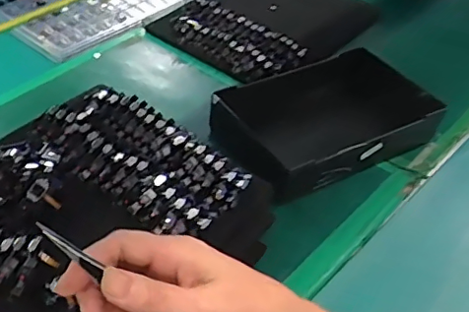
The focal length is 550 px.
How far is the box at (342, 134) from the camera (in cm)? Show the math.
Opposite edges: (227, 153), (428, 92)
Physical span: about 25.4 cm
Span in pixels = sqrt((428 - 227)^2 + (153 - 92)^2) = 210 px
Distance from the camera = focal length * physical span / span in pixels = 550 * 25.4 / 210 = 66.5 cm
